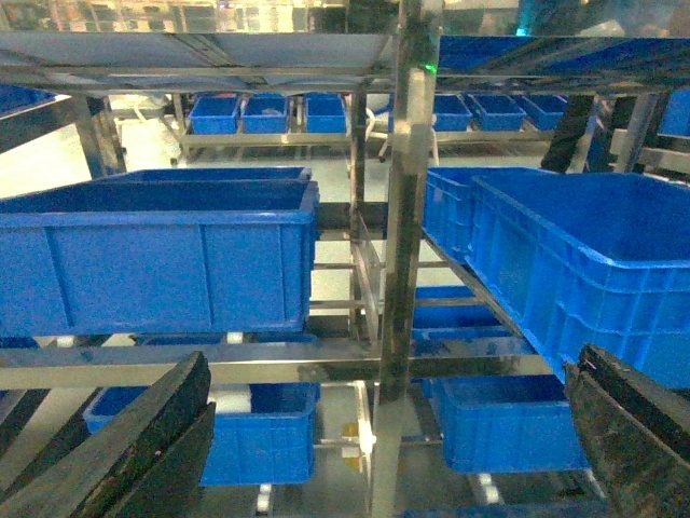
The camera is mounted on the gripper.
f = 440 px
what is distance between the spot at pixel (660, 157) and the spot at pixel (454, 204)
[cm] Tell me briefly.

Looks like 61.2 centimeters.

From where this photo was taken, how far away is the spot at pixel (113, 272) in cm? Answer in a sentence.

It's roughly 55.7 centimeters from the lens.

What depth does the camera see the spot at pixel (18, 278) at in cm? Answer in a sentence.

The camera is 55.6 centimeters from the spot at pixel (18, 278).

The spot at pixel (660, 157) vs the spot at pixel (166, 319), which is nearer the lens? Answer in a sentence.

The spot at pixel (166, 319) is closer.

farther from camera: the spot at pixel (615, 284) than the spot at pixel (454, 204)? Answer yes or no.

no

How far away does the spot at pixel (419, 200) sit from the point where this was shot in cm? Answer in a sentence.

I'd estimate 45.4 centimeters.

